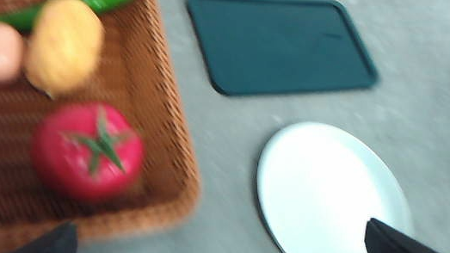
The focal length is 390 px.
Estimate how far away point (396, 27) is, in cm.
67.2
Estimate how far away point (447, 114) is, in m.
0.608
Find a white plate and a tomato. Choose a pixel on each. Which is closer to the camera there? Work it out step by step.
White plate: pixel (323, 183), depth ≈ 45.4 cm
Tomato: pixel (87, 150), depth ≈ 29.6 cm
Comparison: 29.6 < 45.4
Closer: tomato
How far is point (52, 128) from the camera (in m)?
0.296
